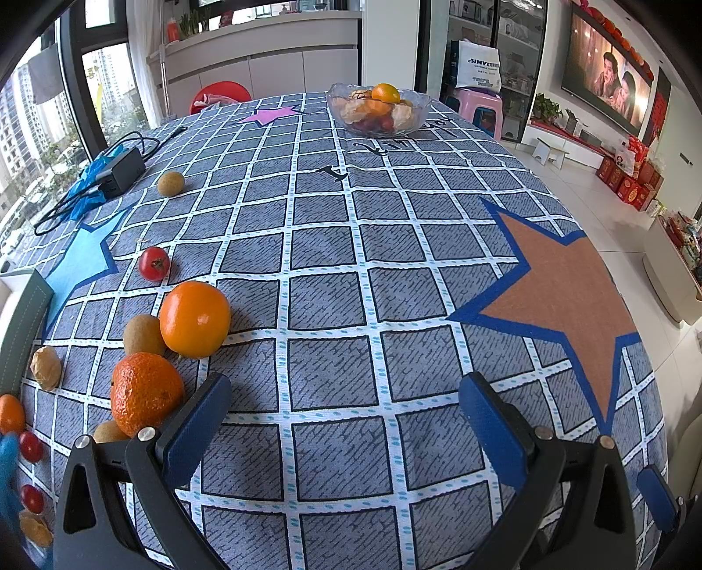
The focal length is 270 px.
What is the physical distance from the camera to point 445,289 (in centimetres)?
14.1

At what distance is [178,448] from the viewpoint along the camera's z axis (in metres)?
0.061

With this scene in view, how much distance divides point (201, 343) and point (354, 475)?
85mm

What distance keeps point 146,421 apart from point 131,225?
0.205 metres

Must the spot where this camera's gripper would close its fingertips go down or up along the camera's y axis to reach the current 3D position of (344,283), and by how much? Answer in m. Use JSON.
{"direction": "up", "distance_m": 0.043}

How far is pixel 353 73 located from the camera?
107.3 centimetres

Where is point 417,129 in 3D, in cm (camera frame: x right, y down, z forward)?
(8.5, -19.9, 26.5)

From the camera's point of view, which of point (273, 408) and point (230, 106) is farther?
point (230, 106)

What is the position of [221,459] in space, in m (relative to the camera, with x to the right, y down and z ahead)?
(-0.052, 0.068, 0.091)

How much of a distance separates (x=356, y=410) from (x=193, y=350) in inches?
2.98

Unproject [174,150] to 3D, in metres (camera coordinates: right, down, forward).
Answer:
(-0.246, -0.215, 0.290)

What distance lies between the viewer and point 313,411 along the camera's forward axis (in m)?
0.105

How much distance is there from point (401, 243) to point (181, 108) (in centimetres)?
160.6

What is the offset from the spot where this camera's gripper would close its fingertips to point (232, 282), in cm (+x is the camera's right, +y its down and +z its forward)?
(-6.4, -4.4, 1.4)

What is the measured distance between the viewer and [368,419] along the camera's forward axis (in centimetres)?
10.2

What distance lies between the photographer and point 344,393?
0.109 meters

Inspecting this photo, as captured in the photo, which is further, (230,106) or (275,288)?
(230,106)

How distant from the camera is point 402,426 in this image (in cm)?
10.0

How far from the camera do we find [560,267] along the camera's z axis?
5.79 inches

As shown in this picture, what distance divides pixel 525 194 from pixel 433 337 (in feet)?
0.598

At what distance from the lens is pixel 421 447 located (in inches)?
3.74

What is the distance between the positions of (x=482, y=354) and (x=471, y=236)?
8.6 cm

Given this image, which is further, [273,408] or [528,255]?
[528,255]

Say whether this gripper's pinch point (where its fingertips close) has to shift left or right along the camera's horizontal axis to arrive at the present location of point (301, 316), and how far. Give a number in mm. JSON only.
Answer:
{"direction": "left", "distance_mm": 21}

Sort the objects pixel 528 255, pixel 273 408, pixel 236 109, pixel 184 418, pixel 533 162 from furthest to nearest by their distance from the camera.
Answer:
pixel 533 162 > pixel 236 109 > pixel 528 255 > pixel 273 408 > pixel 184 418

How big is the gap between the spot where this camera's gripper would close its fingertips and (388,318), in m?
0.033

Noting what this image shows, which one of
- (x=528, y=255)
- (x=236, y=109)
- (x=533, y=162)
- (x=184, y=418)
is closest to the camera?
(x=184, y=418)
